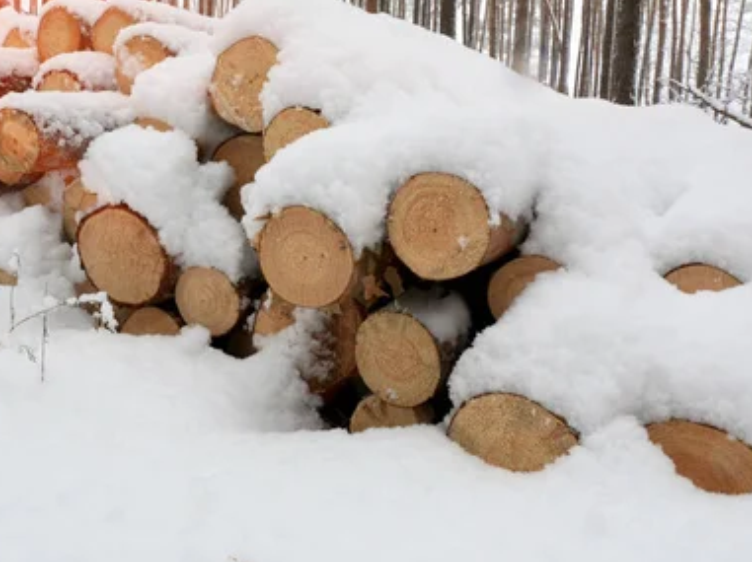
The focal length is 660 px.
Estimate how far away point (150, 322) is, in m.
2.77
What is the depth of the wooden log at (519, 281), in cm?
219.5
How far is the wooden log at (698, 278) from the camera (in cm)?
204.7
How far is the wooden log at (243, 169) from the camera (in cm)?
286.7
